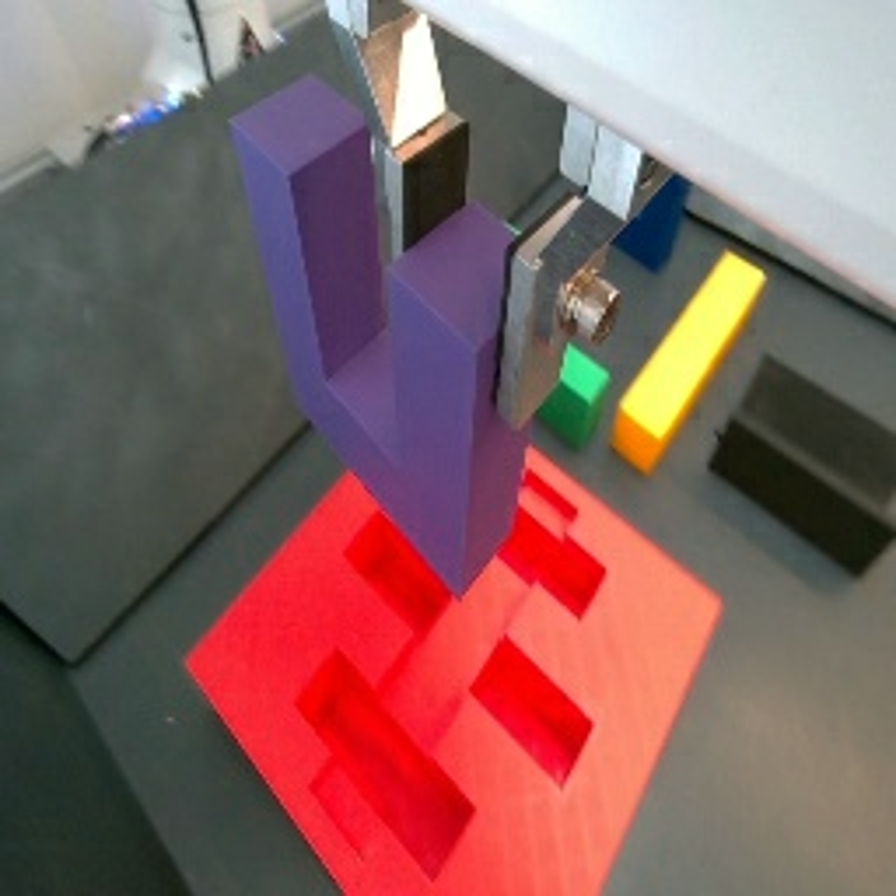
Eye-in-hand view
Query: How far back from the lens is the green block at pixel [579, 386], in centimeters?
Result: 42.8 cm
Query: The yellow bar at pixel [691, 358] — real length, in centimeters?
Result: 20.2 cm
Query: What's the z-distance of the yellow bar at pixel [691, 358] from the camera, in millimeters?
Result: 451 mm
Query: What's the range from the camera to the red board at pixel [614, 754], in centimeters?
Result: 29.3 cm
